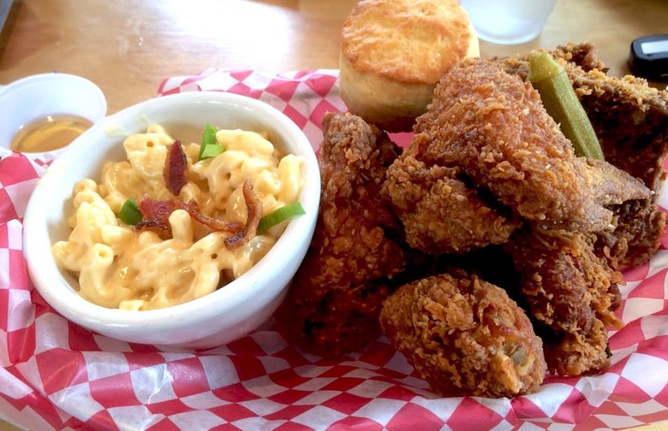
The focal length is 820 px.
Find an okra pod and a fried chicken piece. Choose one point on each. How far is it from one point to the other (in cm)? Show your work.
Okra pod: pixel (563, 103), depth ≈ 33.9 cm
Fried chicken piece: pixel (346, 245), depth ≈ 32.4 cm
Difference in the image plane ≈ 10.6 cm
Depth difference = 33.9 - 32.4 = 1.5 cm
Distance = sqrt(difference in the image plane^2 + depth difference^2) = sqrt(10.6^2 + 1.5^2) = 10.7 cm
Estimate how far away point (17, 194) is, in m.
0.34
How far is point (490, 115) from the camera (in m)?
0.30
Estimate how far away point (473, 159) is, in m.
0.30
